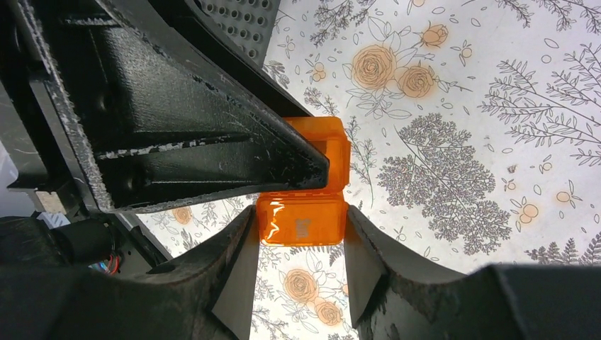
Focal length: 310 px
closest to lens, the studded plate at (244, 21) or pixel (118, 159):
Pixel (118, 159)
